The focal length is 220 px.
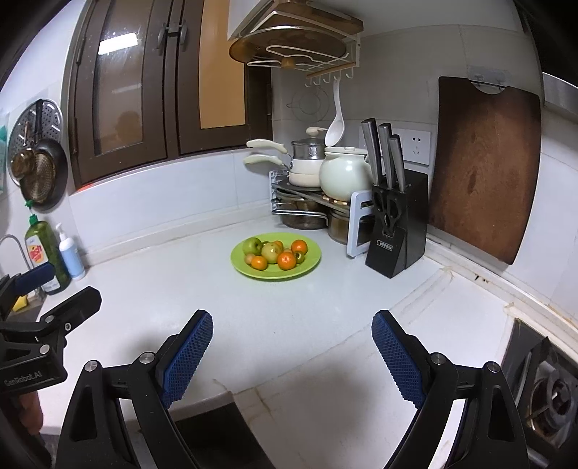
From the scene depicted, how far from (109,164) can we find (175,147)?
24.4 centimetres

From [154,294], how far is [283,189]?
0.485 meters

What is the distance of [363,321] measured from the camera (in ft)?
1.157

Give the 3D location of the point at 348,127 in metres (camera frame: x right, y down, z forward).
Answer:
(0.199, -0.366, 0.680)

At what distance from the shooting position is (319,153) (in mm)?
637

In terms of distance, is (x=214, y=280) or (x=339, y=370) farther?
(x=214, y=280)

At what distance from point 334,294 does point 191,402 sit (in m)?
0.326

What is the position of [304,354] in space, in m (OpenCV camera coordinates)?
(0.023, 0.179, 0.298)

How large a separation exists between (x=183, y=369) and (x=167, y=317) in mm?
364

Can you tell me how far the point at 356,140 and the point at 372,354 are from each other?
2.055ft

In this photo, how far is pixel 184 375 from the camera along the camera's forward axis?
7.2 cm

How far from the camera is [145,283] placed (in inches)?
18.01

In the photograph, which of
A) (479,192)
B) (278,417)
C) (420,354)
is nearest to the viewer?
(420,354)

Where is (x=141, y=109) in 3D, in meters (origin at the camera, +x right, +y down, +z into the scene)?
(-0.490, -0.427, 0.534)

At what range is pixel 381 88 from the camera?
1.702 ft

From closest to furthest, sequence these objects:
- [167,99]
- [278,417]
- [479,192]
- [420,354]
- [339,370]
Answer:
[420,354]
[278,417]
[339,370]
[479,192]
[167,99]

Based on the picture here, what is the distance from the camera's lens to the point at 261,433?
18.4cm

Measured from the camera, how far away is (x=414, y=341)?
0.250ft

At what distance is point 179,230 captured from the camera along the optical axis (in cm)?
67.7

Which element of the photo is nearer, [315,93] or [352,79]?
[352,79]

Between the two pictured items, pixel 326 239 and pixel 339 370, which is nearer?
pixel 339 370

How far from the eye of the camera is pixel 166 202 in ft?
2.094

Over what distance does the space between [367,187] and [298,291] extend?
28.6 cm
